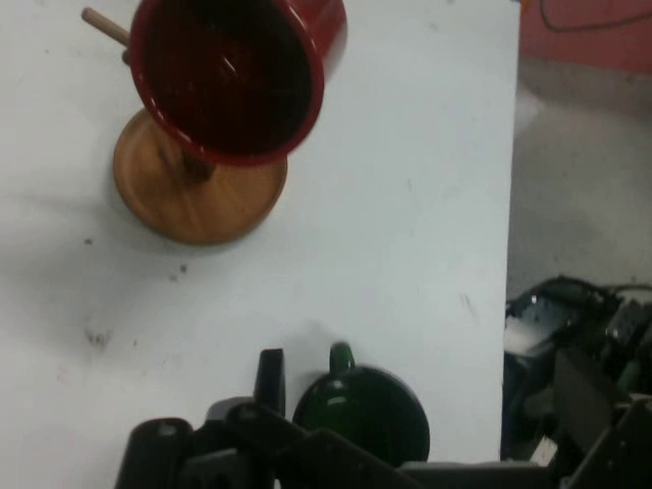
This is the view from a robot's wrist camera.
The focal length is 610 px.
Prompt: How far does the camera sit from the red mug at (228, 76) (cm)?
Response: 36.7 centimetres

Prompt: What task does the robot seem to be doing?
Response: It seems to be hanging mugs on a wooden mug stand or taking them off it.

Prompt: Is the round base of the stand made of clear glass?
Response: No, it looks like wood.

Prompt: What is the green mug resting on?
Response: The white table.

